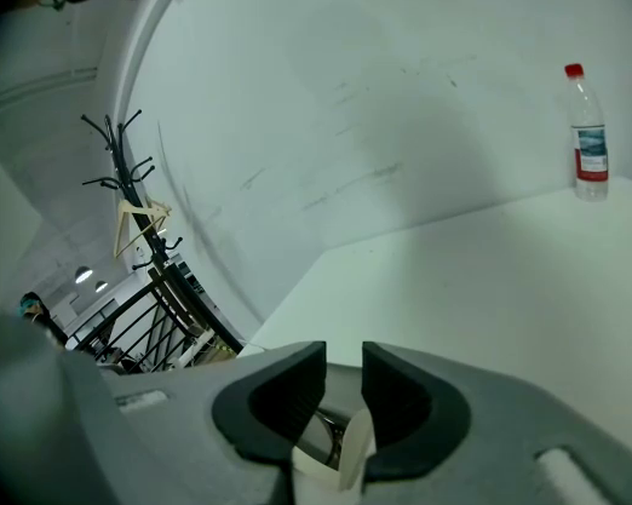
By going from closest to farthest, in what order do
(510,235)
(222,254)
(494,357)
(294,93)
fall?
(494,357), (510,235), (294,93), (222,254)

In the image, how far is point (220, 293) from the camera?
1.14m

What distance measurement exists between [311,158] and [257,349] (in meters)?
0.43

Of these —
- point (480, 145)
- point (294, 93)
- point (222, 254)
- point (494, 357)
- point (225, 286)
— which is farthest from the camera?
point (225, 286)

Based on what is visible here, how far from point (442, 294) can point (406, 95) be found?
369 mm

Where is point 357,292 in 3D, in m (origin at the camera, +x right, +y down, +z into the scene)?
(0.066, 0.065, 0.284)

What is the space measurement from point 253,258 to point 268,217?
232 mm

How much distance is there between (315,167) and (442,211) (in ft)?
1.04

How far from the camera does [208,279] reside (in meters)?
1.14

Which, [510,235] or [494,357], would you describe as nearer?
[494,357]

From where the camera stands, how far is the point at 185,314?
257.2 cm

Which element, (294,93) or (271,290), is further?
(271,290)

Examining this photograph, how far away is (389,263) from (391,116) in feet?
0.97

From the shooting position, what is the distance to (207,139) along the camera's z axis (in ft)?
1.85

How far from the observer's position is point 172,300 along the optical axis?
248.7 centimetres

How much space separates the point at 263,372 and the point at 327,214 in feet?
1.46

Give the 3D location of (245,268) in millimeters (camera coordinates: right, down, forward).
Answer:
(-326, 72, 825)

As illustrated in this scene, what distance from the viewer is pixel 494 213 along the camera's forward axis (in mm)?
247

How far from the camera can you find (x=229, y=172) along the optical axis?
1.926 ft

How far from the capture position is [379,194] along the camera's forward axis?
38.8 centimetres

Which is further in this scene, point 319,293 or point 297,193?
point 297,193

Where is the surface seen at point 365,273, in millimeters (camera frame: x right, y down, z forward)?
(88, 38, 321)

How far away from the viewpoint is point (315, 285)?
0.38m
